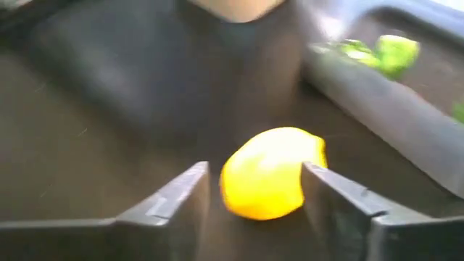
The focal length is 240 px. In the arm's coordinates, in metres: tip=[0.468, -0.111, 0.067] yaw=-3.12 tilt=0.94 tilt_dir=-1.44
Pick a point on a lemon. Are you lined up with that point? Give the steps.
Lemon: at (262, 192)
Going straight down, the gripper lands at: (262, 192)
Gap right in the picture ≈ 0.000 m
Gap up in the picture ≈ 0.000 m
Picture right, in the arm's axes = (cos(yaw), sin(yaw)) = (cos(-3.12), sin(-3.12)) = (-1.000, -0.022)
Picture up, in the arm's axes = (-sin(yaw), cos(yaw)) = (0.022, -1.000)
Move = gap right * picture right + gap up * picture up = 0.000 * (-1.000, -0.022) + 0.000 * (0.022, -1.000) = (0.000, 0.000) m
New position = tip + move = (0.468, -0.111) + (0.000, 0.000) = (0.468, -0.111) m
Distance to move = sqrt(0.000^2 + 0.000^2) = 0.000 m
Lined up (within 0.02 m)? 0.000 < 0.02, so yes
